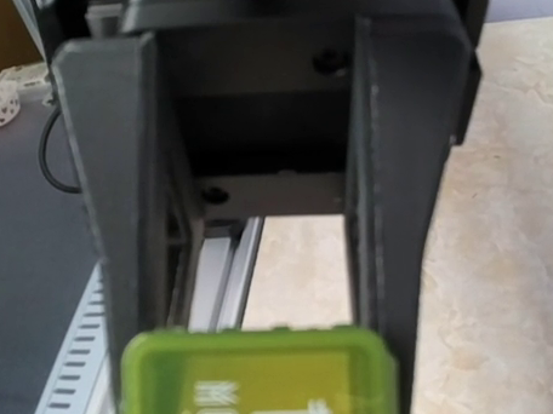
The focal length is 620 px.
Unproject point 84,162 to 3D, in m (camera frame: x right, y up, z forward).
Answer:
(-0.035, 0.008, 0.109)

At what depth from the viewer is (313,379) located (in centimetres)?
9.1

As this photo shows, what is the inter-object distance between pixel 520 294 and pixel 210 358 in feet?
1.031

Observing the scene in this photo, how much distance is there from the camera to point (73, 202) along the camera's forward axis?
1.794ft

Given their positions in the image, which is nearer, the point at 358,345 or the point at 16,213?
the point at 358,345

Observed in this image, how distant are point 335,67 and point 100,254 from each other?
0.061 meters

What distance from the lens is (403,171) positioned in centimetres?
10.5

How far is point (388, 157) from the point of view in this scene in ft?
0.348

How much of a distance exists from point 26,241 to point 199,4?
1.507 feet

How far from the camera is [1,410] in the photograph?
1.282 feet

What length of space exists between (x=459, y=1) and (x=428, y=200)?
0.055m

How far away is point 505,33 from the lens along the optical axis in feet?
1.889

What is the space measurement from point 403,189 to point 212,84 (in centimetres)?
4.8

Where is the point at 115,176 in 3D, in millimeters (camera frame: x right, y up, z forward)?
(-29, 6, 108)

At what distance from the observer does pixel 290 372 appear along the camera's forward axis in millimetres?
91

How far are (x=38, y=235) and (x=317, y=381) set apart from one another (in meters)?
0.487

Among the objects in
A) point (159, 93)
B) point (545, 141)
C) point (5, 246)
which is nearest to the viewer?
point (159, 93)

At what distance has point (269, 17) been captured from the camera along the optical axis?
11.6cm

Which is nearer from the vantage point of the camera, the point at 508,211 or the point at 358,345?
the point at 358,345

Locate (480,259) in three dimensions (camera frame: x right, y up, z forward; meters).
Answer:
(0.132, -0.033, 0.388)

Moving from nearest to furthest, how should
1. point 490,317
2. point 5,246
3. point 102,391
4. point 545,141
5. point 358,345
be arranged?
1. point 358,345
2. point 490,317
3. point 102,391
4. point 545,141
5. point 5,246

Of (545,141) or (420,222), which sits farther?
(545,141)

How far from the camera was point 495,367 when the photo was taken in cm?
33.1
